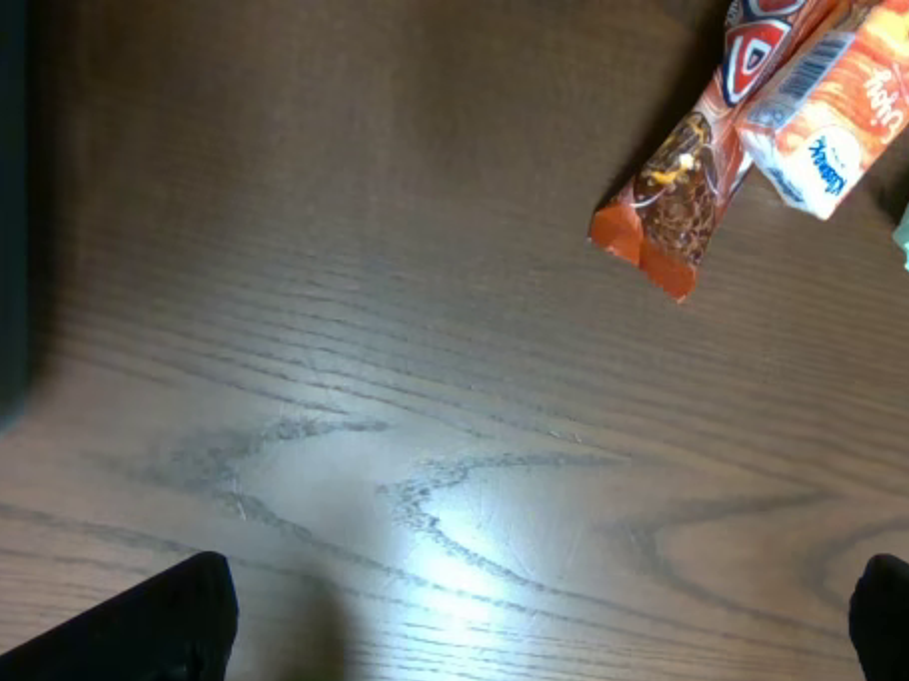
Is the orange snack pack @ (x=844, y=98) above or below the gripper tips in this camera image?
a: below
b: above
b: above
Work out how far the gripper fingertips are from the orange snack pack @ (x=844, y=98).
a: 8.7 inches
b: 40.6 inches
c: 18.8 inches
a: 8.7 inches
